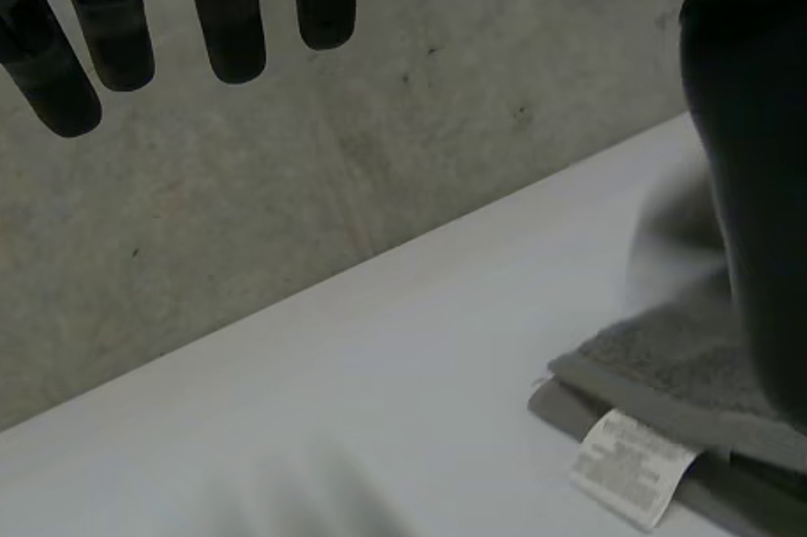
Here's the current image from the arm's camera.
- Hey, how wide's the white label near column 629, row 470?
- 0.041 metres
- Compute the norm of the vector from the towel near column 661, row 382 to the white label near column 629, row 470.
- 0.044 metres
